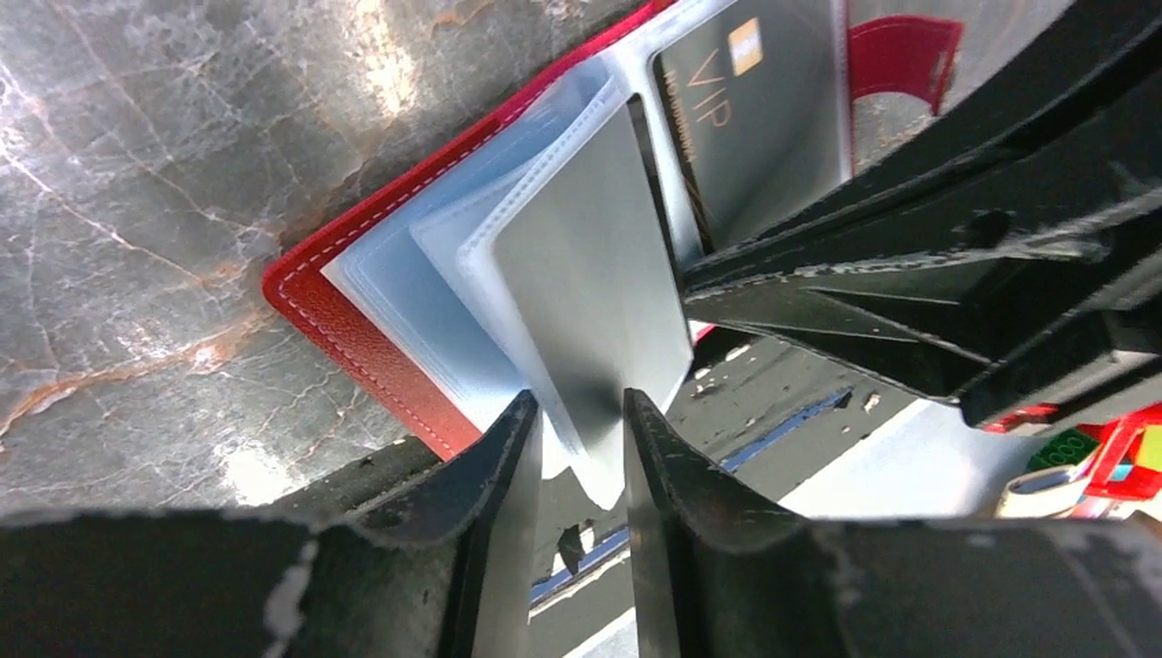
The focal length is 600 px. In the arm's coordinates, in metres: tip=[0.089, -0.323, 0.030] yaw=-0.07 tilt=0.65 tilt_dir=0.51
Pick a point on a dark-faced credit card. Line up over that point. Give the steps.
Dark-faced credit card: at (744, 76)
Spot straight below the gripper: (582, 404)
Gap right in the image ≈ 0.057 m
Gap up in the image ≈ 0.071 m
Image right, in the arm's axes = (cos(yaw), sin(yaw)) = (cos(-0.07), sin(-0.07)) = (0.998, -0.070)
Image up, in the arm's axes = (-sin(yaw), cos(yaw)) = (0.070, 0.998)
Move = gap right * image right + gap up * image up = 0.057 * (0.998, -0.070) + 0.071 * (0.070, 0.998) = (0.062, 0.067) m
Target = tip + move = (0.089, -0.323) + (0.062, 0.067) = (0.151, -0.256) m
Length of the move = sqrt(0.062^2 + 0.067^2) = 0.091 m
Lined up already (within 0.02 m)? 0.091 >= 0.02, so no
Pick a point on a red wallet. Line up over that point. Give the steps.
Red wallet: at (902, 47)
Spot straight below the gripper: (582, 404)
Gap right in the image ≈ 0.110 m
Gap up in the image ≈ 0.076 m
Image right, in the arm's axes = (cos(yaw), sin(yaw)) = (cos(-0.07), sin(-0.07)) = (0.998, -0.070)
Image up, in the arm's axes = (-sin(yaw), cos(yaw)) = (0.070, 0.998)
Move = gap right * image right + gap up * image up = 0.110 * (0.998, -0.070) + 0.076 * (0.070, 0.998) = (0.115, 0.068) m
Target = tip + move = (0.089, -0.323) + (0.115, 0.068) = (0.204, -0.255) m
Length of the move = sqrt(0.115^2 + 0.068^2) = 0.134 m
Lined up already (within 0.02 m)? 0.134 >= 0.02, so no
